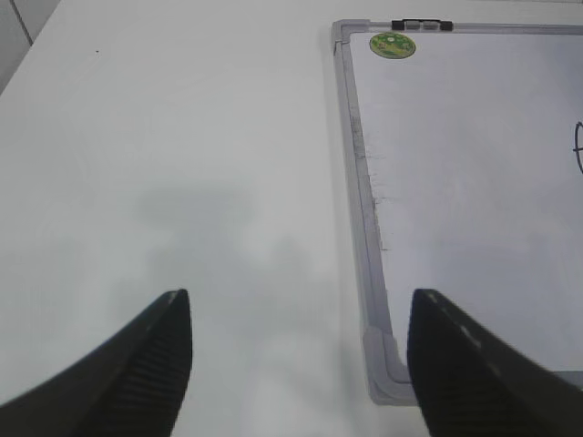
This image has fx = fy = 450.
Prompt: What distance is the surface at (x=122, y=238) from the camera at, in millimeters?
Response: 368

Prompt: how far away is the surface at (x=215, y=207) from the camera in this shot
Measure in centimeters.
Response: 38.9

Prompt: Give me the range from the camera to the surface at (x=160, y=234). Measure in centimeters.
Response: 37.1

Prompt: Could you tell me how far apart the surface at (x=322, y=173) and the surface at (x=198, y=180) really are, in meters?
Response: 0.115

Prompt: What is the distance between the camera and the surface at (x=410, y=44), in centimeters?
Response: 53.4

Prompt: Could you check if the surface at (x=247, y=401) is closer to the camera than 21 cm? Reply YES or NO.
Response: NO.

